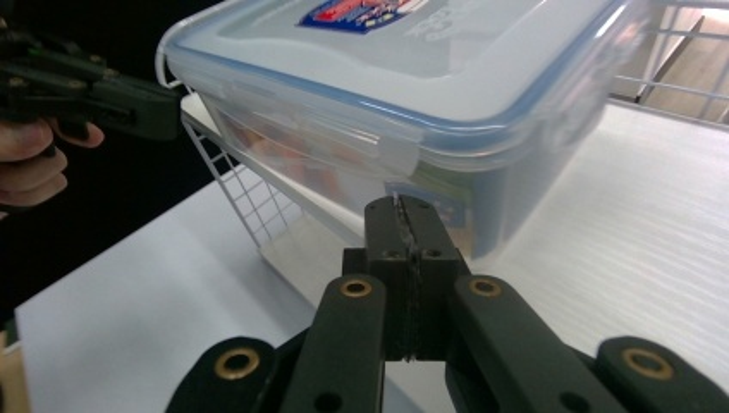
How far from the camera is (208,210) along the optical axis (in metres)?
0.518

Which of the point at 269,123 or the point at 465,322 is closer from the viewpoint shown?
the point at 465,322

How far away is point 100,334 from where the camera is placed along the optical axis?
15.98 inches

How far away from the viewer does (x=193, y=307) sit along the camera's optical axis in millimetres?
408

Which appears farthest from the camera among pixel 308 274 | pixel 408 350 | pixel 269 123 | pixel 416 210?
pixel 308 274

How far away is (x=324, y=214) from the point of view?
186 millimetres

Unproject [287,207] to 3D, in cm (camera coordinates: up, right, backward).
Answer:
(-0.2, -9.9, -48.8)

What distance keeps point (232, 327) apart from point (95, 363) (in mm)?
148

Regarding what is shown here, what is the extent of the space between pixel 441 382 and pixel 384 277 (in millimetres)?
249

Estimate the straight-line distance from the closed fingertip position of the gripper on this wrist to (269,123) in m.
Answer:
0.097

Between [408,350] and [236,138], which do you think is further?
[236,138]

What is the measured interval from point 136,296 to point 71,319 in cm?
7.7

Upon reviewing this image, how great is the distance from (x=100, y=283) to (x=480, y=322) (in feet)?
1.754

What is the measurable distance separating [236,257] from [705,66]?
2006 millimetres

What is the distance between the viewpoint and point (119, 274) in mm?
466

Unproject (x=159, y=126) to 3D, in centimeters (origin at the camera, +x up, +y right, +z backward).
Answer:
(4.3, -11.2, -20.3)

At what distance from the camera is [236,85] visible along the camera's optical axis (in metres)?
0.176

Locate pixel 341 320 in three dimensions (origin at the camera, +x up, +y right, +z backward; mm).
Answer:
(-19, -4, -63)

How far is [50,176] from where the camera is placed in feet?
0.867

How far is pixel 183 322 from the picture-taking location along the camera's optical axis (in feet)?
1.302

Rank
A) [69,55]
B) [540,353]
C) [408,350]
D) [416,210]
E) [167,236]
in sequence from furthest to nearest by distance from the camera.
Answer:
[167,236], [69,55], [416,210], [408,350], [540,353]

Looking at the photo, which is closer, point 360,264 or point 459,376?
point 459,376

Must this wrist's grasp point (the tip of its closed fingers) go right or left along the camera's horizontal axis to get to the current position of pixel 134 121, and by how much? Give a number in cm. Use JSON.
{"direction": "left", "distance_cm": 13.4}

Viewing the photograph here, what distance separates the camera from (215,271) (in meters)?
0.439

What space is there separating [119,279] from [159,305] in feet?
0.278

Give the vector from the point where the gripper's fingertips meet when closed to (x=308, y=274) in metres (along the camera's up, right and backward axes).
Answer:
(-0.065, -0.066, -0.277)

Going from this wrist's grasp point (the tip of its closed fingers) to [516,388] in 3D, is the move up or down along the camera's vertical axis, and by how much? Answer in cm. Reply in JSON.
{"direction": "down", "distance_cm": 1.7}
